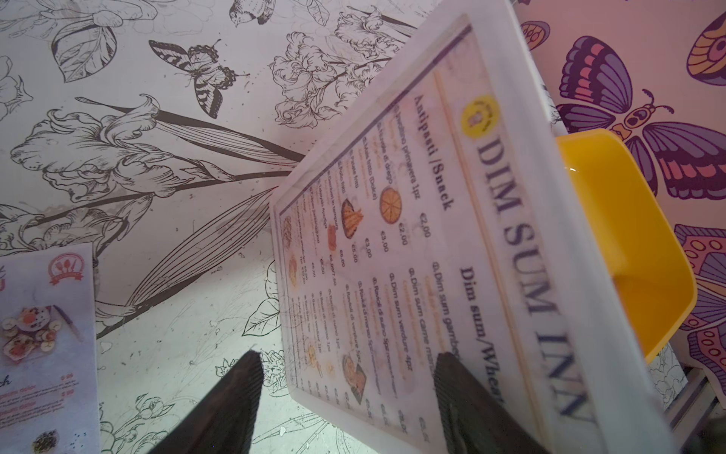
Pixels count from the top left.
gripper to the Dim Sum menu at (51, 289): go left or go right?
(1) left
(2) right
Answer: 1
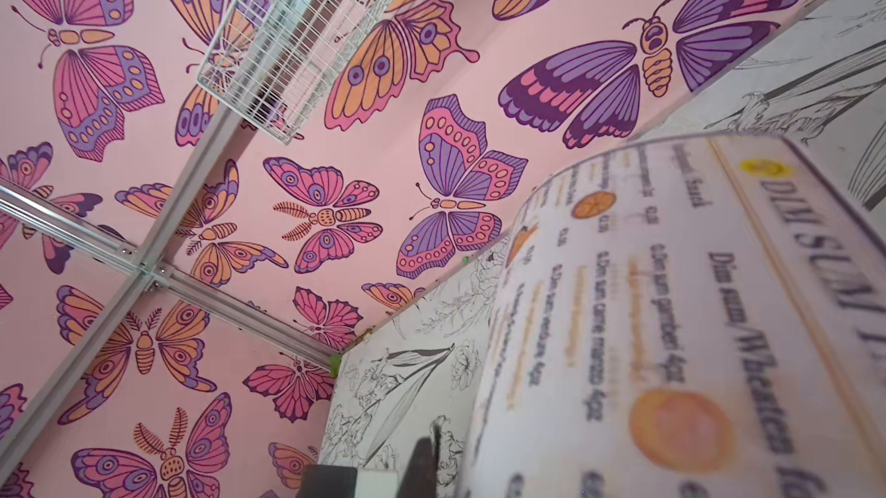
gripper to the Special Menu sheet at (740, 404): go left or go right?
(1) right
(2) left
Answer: 1
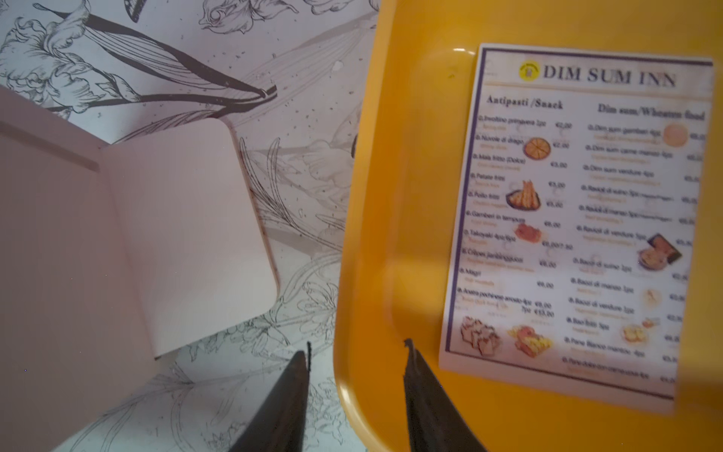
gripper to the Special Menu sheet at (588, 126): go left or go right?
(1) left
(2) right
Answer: 2
